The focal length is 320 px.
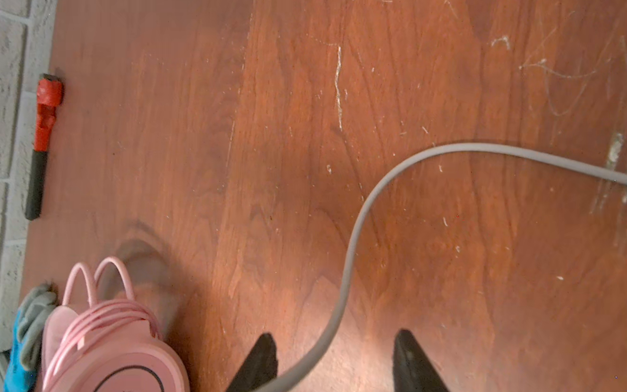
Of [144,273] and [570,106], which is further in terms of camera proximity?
[144,273]

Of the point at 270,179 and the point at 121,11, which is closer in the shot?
the point at 270,179

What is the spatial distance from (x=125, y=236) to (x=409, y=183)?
339 millimetres

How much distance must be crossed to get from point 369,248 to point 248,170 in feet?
0.386

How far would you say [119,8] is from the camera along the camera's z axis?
1.340 ft

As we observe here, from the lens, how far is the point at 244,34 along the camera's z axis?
0.860 feet

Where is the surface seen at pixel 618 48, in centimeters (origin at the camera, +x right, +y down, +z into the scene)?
(12.8, -5.8, 12.0)

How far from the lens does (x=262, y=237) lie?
0.812 feet

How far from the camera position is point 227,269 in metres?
0.272

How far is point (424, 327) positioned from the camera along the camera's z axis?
17.3cm

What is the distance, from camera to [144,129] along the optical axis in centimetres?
36.2

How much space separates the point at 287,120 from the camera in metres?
0.233

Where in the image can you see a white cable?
(353, 244)

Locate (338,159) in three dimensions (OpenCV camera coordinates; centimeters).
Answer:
(1.7, -2.3, 20.5)

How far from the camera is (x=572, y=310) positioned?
133mm

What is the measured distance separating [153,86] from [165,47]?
0.041 m

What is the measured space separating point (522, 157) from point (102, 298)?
460 mm
